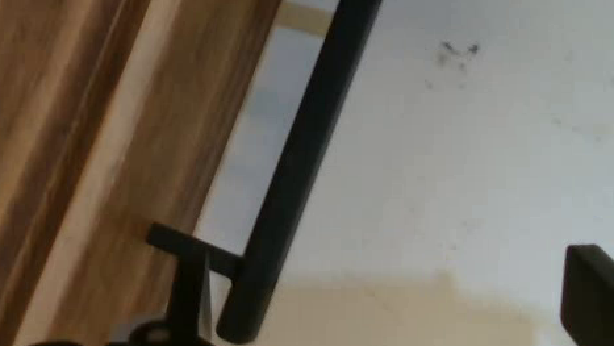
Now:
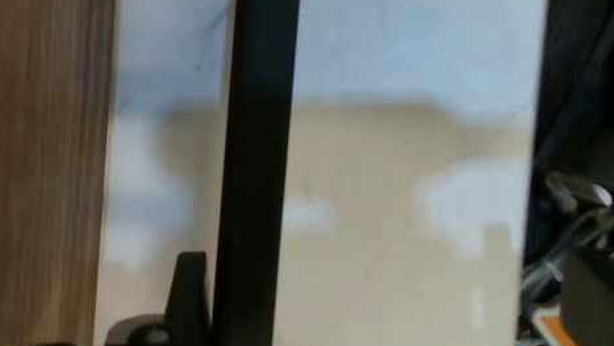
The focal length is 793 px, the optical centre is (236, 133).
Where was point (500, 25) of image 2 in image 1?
out of view
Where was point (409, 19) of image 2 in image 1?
out of view
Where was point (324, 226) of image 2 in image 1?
out of view
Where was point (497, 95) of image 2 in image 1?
out of view
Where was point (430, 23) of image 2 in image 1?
out of view
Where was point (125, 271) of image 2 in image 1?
out of view
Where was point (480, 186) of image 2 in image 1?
out of view
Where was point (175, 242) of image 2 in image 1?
out of view
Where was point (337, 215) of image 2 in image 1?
out of view
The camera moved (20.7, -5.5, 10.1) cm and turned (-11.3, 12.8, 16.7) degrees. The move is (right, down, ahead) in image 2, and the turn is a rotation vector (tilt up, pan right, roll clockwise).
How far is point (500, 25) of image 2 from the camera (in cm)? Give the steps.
In image 1: out of view, so can't triangulate
Depth by eye: about 24.8 cm
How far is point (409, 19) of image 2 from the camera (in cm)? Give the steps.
In image 1: out of view, so can't triangulate
Depth by eye: about 24.9 cm
